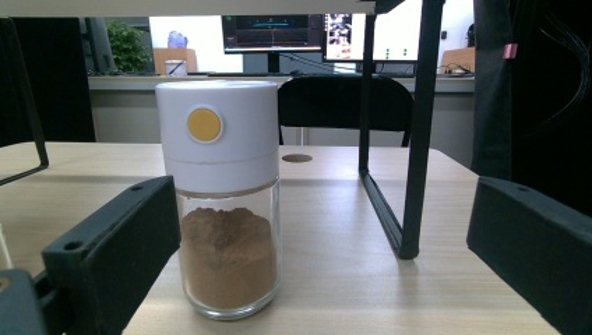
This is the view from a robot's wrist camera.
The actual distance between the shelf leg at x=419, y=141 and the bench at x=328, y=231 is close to 4.5 inches.
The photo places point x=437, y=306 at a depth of 7.2 inches.
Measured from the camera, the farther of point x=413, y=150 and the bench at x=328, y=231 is the bench at x=328, y=231.
